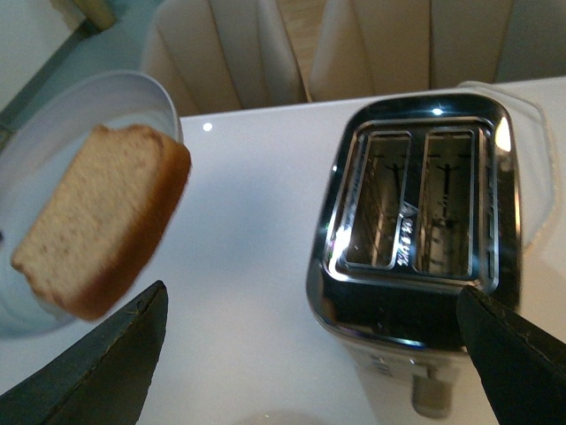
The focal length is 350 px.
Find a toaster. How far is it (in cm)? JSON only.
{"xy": [419, 221], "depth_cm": 28.0}
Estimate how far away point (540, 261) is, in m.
0.41
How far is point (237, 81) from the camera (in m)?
0.95
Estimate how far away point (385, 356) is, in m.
0.26
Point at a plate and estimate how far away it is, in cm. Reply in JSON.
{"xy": [117, 99], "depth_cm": 28.9}
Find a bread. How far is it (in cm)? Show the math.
Position in the image: (97, 232)
Endpoints: (51, 302), (160, 133)
Span in the image = sqrt((160 - 51)^2 + (302 - 133)^2) = 201 px
Actual span: about 10.1 cm
Distance from the camera = focal length * actual span / span in the image = 350 * 10.1 / 201 = 17.6 cm
